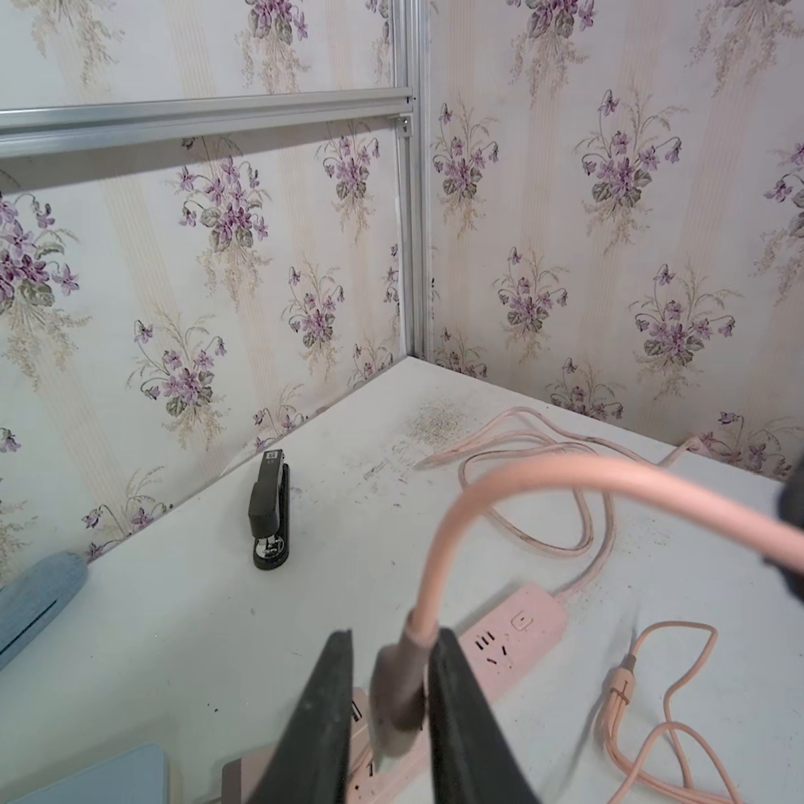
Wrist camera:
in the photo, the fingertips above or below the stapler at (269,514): below
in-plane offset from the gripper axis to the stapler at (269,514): left by 12.3 cm, down by 21.3 cm
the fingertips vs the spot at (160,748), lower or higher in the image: higher
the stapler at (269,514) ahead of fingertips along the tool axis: 28.9 cm
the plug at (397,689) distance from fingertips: 0.6 cm
